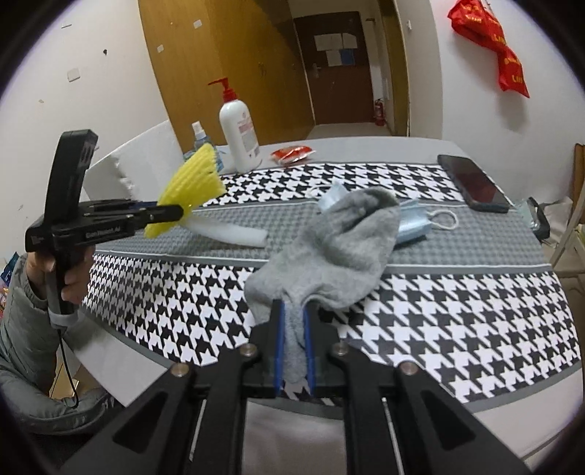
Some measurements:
> Looking at this photo, what's the depth of pixel (239, 98), in cm? Tell me briefly.
About 127.4 cm.
> Looking at this photo, what's the depth of pixel (420, 329), in cm? Tell me briefly.
About 14.3 cm.
> Looking at this photo, what's the depth of pixel (268, 304), in cm? Tell me briefly.
About 13.1 cm.
> Looking at this photo, what's the depth of pixel (241, 381), in cm? Tell me briefly.
About 6.2 cm.
> Looking at this photo, what's the depth of pixel (400, 301), in cm? Tell me briefly.
About 16.5 cm.
> Looking at this photo, what's the depth of pixel (322, 152), in cm? Tell me briefly.
About 41.9 cm.
